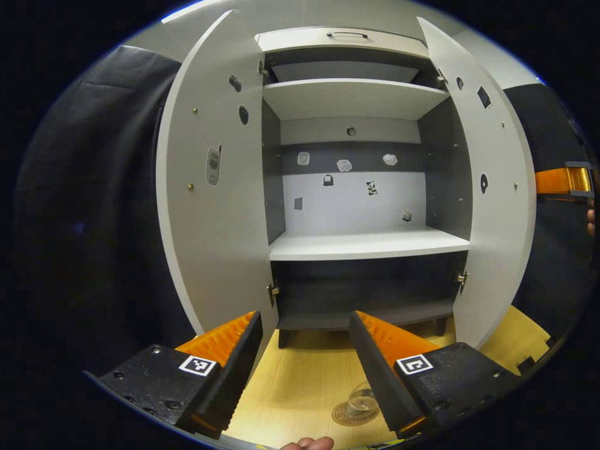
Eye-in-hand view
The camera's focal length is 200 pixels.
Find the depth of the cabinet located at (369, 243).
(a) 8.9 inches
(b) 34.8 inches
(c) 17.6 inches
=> c
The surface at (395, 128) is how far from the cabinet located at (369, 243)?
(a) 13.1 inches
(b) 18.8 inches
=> b
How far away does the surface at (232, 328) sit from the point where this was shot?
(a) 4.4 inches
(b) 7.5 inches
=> a
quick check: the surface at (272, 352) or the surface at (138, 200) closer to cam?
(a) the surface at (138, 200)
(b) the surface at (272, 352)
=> b
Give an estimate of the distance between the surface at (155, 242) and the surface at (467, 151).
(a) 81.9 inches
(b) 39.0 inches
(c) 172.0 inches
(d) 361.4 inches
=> b
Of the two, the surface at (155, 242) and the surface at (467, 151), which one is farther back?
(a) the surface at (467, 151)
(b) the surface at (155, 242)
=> b
